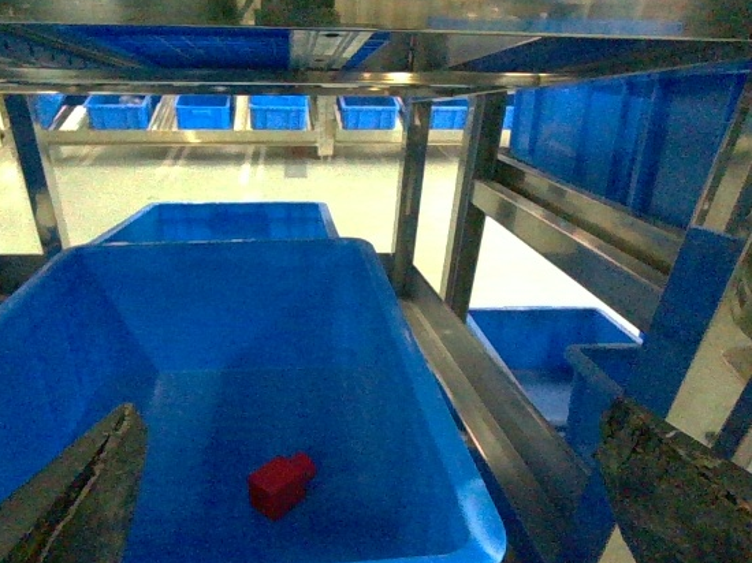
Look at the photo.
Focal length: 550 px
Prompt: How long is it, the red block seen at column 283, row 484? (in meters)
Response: 0.062 meters.

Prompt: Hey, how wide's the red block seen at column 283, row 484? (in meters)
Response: 0.044 meters.

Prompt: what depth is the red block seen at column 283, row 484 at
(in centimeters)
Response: 45.7 centimeters.

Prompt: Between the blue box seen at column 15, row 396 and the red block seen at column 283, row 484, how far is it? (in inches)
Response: 9.0 inches.

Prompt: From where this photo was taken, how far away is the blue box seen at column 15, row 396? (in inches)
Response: 17.6 inches.

